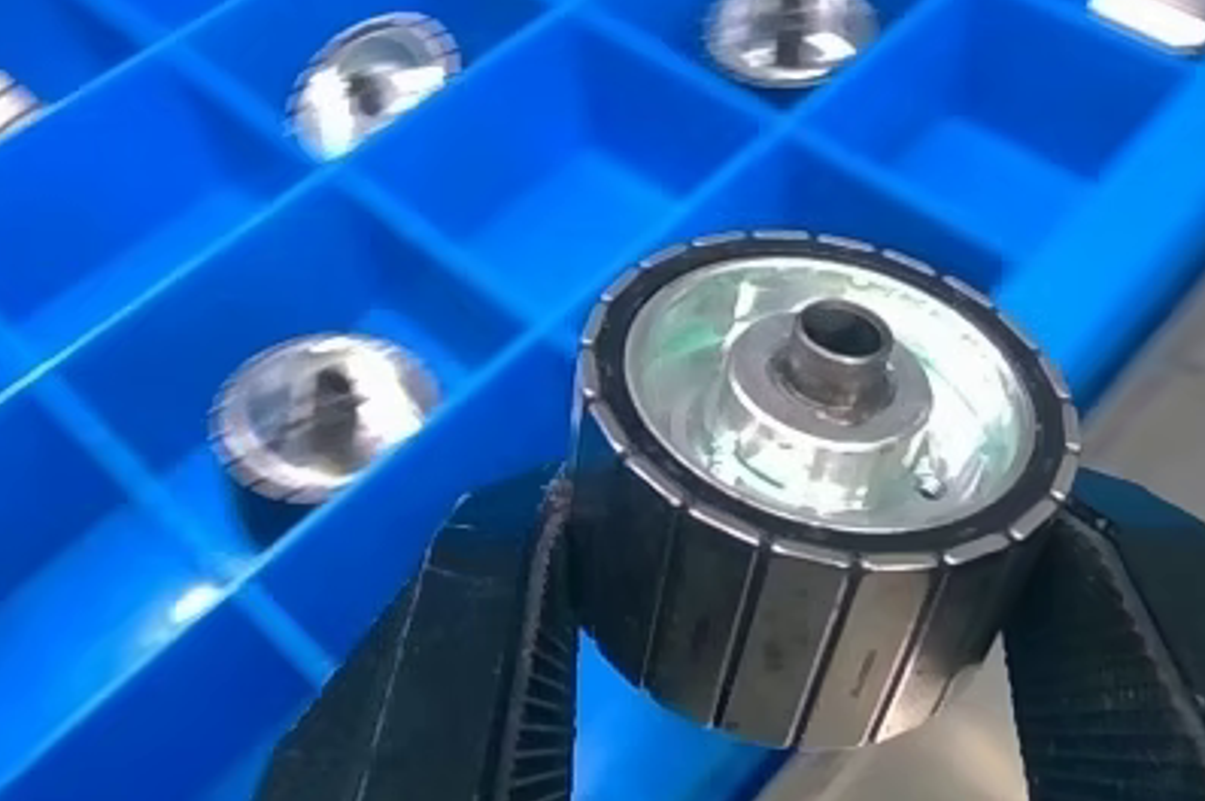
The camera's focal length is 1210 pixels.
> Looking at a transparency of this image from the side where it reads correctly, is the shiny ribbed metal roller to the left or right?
right
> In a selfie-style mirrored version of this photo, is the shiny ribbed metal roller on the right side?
no
